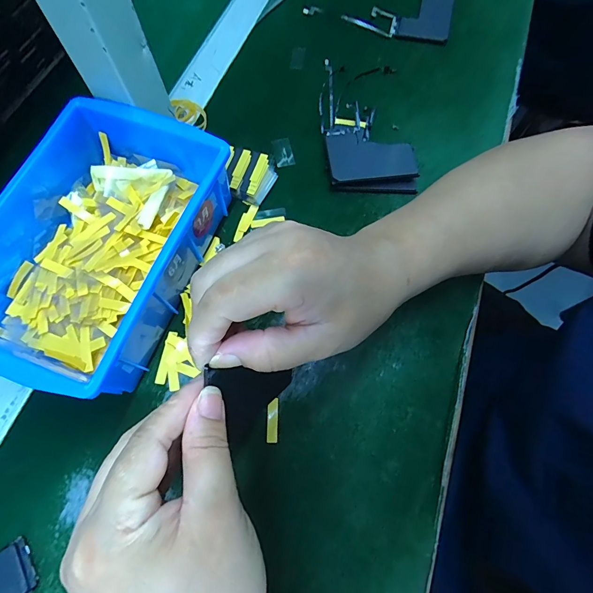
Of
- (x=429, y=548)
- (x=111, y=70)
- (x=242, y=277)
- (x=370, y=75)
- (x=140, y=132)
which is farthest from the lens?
(x=370, y=75)

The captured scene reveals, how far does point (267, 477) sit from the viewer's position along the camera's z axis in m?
0.234

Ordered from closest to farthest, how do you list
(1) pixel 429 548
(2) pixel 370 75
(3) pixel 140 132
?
(1) pixel 429 548
(3) pixel 140 132
(2) pixel 370 75

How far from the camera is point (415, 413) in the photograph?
0.248m

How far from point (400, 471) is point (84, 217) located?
1.013ft

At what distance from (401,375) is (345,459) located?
0.235 ft

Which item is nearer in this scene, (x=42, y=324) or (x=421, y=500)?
(x=421, y=500)

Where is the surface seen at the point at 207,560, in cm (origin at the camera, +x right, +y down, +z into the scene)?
(-3.2, 9.4, 12.5)

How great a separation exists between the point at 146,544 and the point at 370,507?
0.154 m

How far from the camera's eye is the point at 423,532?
0.223 meters

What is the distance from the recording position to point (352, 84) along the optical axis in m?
0.364

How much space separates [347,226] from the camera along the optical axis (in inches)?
12.17

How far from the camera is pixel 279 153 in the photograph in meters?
0.338

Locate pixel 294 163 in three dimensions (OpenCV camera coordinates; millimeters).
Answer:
(-2, -126, 332)

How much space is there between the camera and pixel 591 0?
19.64 inches

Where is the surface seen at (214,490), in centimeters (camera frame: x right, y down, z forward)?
(-3.2, 7.7, 13.9)

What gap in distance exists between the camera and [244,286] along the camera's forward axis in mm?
141

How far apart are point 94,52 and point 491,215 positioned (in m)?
0.282

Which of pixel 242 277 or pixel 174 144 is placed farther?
pixel 174 144

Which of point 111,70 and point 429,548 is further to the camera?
point 111,70

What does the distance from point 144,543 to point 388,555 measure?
164 mm

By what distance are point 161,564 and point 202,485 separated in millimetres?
27

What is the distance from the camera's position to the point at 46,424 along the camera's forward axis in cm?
25.2
